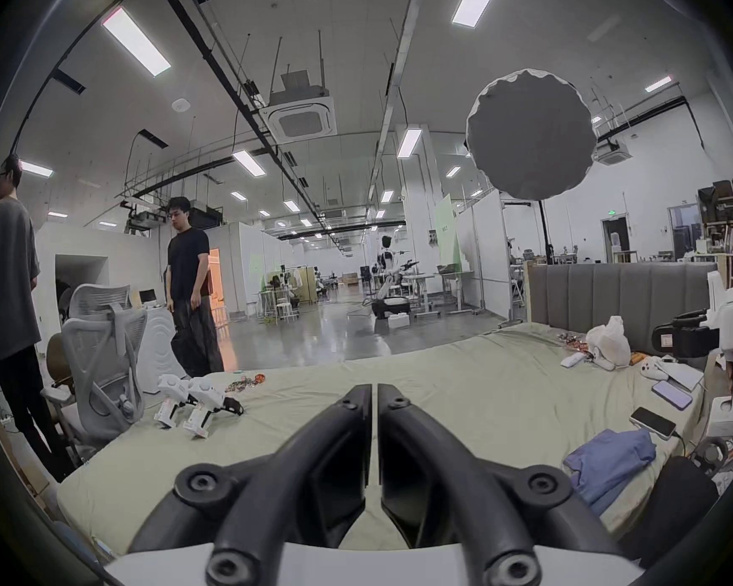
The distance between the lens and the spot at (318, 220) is 7.56 meters.
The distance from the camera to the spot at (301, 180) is 7.62 meters.
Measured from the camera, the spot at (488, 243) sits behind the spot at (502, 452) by 2.71 meters.
